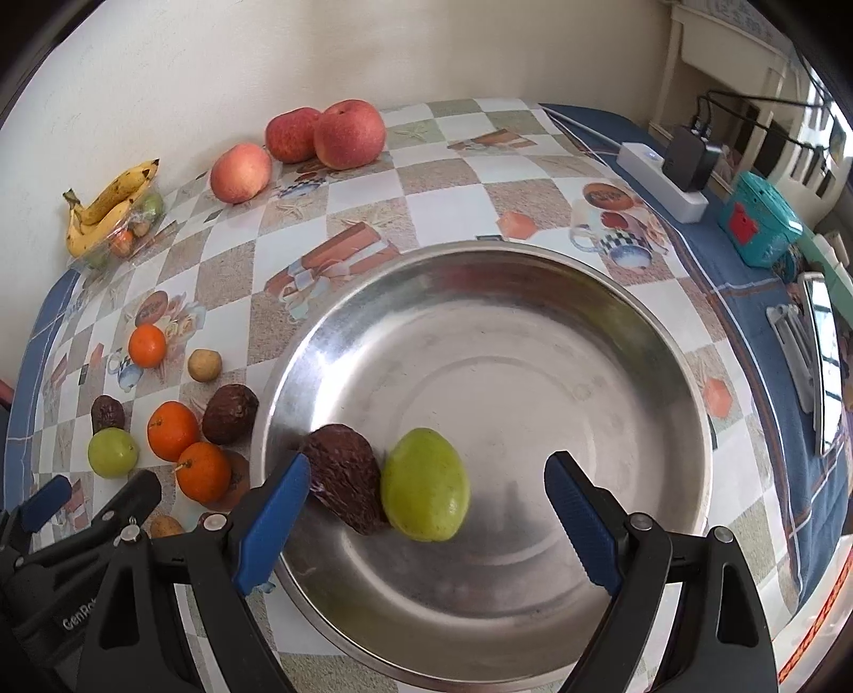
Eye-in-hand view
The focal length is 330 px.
If the camera fired its flash, would the power strip catch less of that light than the dark fruit located at (345, 470)? yes
If this photo were printed mirror-reversed across a two-page spread, which page would the power strip be on, left or right? left
Once the picture is given a quarter turn to the right, is the power strip positioned higher or lower than the dark fruit located at (345, 470)? lower
After mirroring the image top-to-bottom, which would appear higher, the power strip or the green fruit located at (425, 484)? the green fruit
If this photo were rotated 180 degrees, which would then sit nearer the top edge, the power strip or the green fruit located at (425, 484)? the green fruit
